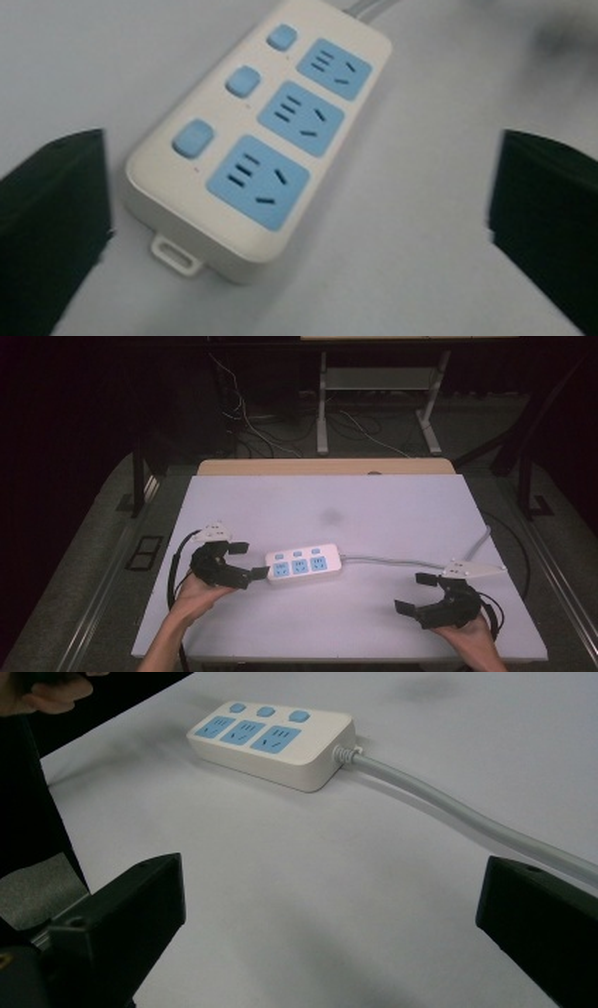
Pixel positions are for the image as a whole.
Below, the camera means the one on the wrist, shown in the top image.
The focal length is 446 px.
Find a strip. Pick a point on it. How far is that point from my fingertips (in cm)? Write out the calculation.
Where the fingertips would meet: pixel (298, 150), depth: about 11.4 cm
Strip: pixel (263, 138), depth: about 19.9 cm
Ahead = object depth - fingertip depth = 19.9 - 11.4 = 8.5 cm
Right of the fingertips: about -0.8 cm
Down from the fingertips: about 0.0 cm
Total distance = sqrt(ahead^2 + right^2 + down^2) = sqrt(8.5^2 + (-0.8)^2 + 0.0^2) = 8.5 cm
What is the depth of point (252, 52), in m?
0.231
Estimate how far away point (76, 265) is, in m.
0.078
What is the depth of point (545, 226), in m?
0.076
